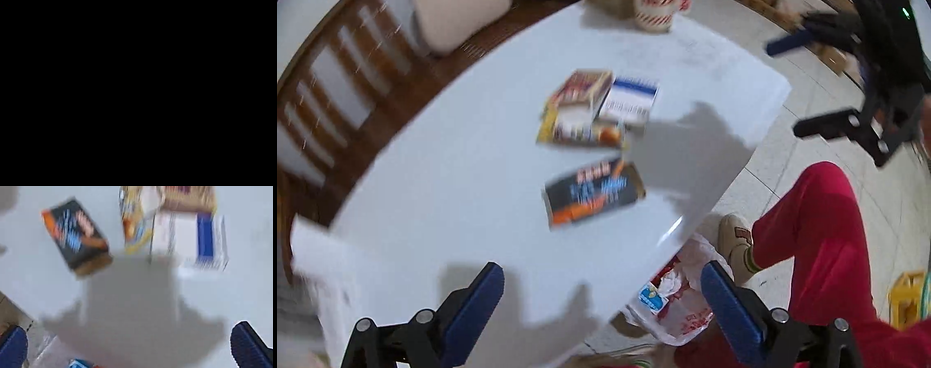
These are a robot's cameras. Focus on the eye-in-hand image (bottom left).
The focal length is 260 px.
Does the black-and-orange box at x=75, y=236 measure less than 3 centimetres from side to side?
no
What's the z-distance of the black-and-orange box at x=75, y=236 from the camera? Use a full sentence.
The range from the camera to the black-and-orange box at x=75, y=236 is 281 millimetres.
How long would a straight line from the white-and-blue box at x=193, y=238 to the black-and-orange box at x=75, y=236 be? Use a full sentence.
distance from the white-and-blue box at x=193, y=238 to the black-and-orange box at x=75, y=236 is roughly 131 millimetres
